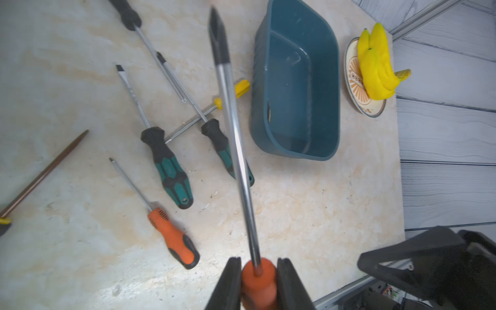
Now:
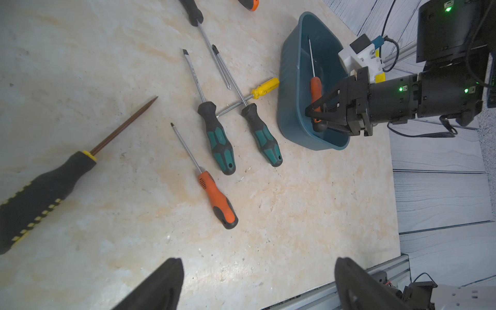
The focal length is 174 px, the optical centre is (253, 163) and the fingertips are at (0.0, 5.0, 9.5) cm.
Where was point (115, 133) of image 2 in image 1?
[34, 184]
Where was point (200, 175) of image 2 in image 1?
[149, 213]
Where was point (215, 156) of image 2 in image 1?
[166, 190]
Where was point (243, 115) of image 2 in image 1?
[203, 132]
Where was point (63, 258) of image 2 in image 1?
out of view
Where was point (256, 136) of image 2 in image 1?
[220, 156]
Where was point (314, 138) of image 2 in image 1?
[291, 154]
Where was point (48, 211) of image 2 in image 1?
out of view
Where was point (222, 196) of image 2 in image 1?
[177, 234]
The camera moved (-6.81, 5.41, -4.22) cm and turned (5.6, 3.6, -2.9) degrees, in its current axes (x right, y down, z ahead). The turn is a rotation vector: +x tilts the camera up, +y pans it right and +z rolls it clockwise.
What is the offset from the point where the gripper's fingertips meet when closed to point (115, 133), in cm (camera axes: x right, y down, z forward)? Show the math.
In image 1: (34, 184)
Lens distortion: small
Corrected for the turn = (34, 184) rotated by (-5.6, -3.6, 2.9) degrees = (-2, 192)
Parallax in x = -2 - 115 = -117 px
Pixels from centre = -2 - 253 = -255 px
Depth = (focal length * move right - pixels from centre * move ahead) / parallax = (174 * (-6.81) - (-255) * (-4.22)) / (-117) = (-1184.94 - 1076.1) / (-117) = -2261.04 / (-117) = 19.3 cm
Right of the camera: about -15.3 cm
Down from the camera: about -3.1 cm
From the fingertips = (right, down, depth) - fingertips = (-15.3, -3.1, 19.3) - (0.0, 5.0, 9.5) = (-15.3, -8.1, 9.8) cm
Between the fingers? no
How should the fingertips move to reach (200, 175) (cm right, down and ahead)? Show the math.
In image 1: (149, 213)
Lens distortion: small
Corrected for the turn = (149, 213) rotated by (-5.6, -3.6, 2.9) degrees = (127, 228)
Parallax in x = 127 - 200 = -73 px
Pixels from centre = 127 - 253 = -126 px
Depth = (focal length * move right - pixels from centre * move ahead) / parallax = (174 * (-6.81) - (-126) * (-4.22)) / (-73) = (-1184.94 - 531.72) / (-73) = -1716.66 / (-73) = 23.5 cm
Right of the camera = (x - centre x) * depth / focal length = (200 - 253) * 23.5 / 174 = -7.2 cm
Down from the camera = (y - centre y) * depth / focal length = (175 - 163) * 23.5 / 174 = 1.6 cm
From the fingertips = (right, down, depth) - fingertips = (-7.2, 1.6, 23.5) - (0.0, 5.0, 9.5) = (-7.2, -3.4, 14.0) cm
Between the fingers? no
